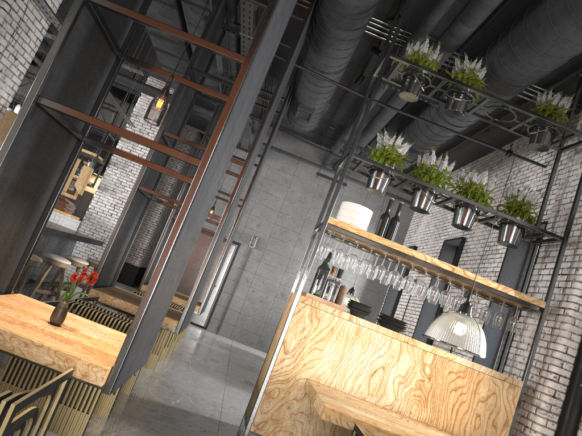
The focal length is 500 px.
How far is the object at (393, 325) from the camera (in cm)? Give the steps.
Edges: (377, 321), (406, 326)
Physical size ≈ 29.4 cm
Size in the image = sqrt((406 - 377)^2 + (326 - 321)^2) = 29 px
Distance from the camera = focal length * physical size / size in the image = 500 * 29.4 / 29 = 506.9 cm
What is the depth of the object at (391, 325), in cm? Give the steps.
Edges: (378, 318), (405, 328)
Physical size ≈ 29.3 cm
Size in the image = sqrt((405 - 378)^2 + (328 - 318)^2) = 29 px
Distance from the camera = focal length * physical size / size in the image = 500 * 29.3 / 29 = 505.2 cm
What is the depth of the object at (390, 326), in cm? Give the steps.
Edges: (376, 323), (405, 328)
Physical size ≈ 29.5 cm
Size in the image = sqrt((405 - 376)^2 + (328 - 323)^2) = 29 px
Distance from the camera = focal length * physical size / size in the image = 500 * 29.5 / 29 = 508.6 cm
